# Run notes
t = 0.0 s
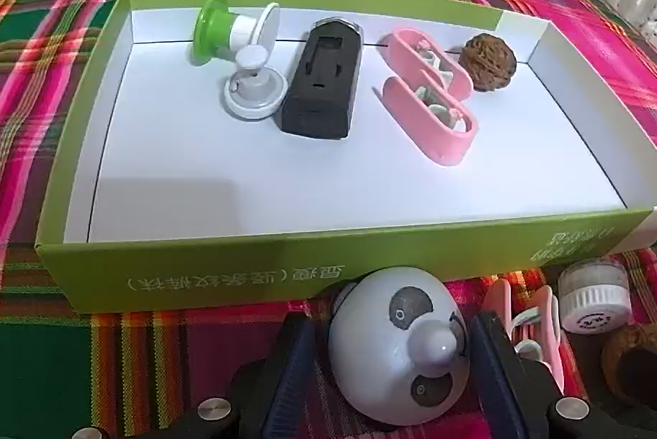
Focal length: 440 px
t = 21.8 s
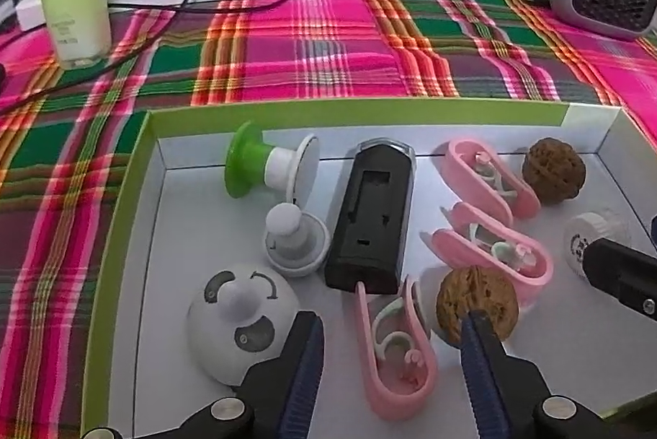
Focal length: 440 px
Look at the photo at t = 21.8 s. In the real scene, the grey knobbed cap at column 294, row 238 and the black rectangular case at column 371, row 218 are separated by 2.9cm, point to point.
